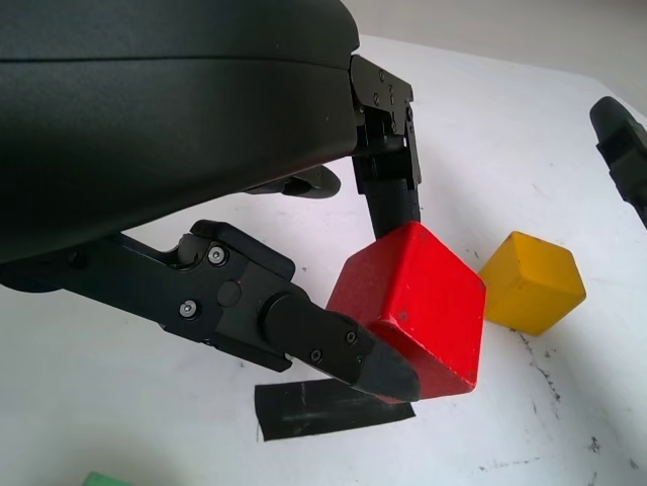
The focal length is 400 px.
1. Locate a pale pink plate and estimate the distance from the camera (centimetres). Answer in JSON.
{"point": null, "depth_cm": null}
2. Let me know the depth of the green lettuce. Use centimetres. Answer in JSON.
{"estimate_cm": null}
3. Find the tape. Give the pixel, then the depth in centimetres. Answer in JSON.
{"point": [324, 408], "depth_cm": 20.8}
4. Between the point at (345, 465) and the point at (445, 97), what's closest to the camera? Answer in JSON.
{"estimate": "point at (345, 465)"}
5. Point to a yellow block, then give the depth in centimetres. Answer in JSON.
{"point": [533, 282], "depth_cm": 23.4}
